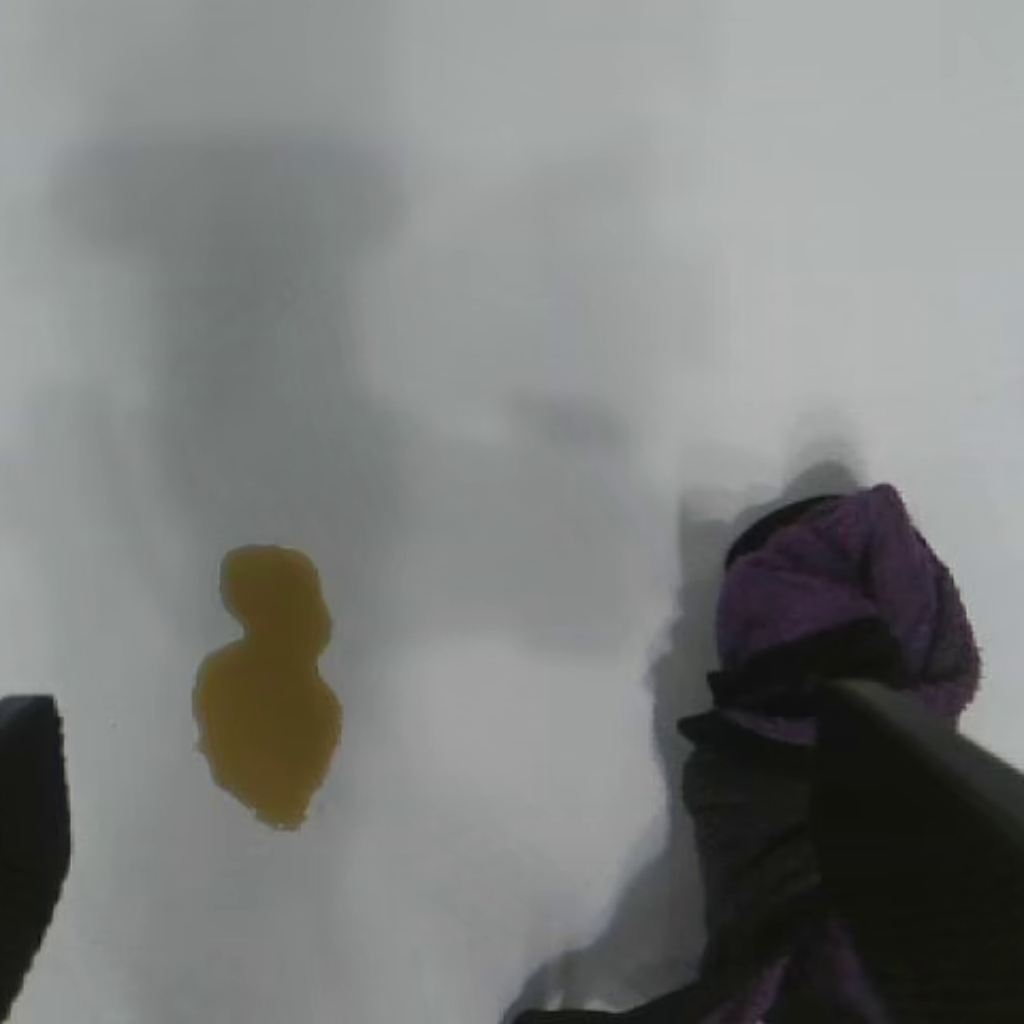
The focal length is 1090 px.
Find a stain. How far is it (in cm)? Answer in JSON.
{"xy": [267, 713], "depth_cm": 28.8}
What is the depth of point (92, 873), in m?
0.303
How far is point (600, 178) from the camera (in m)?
0.267
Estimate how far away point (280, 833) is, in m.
0.286
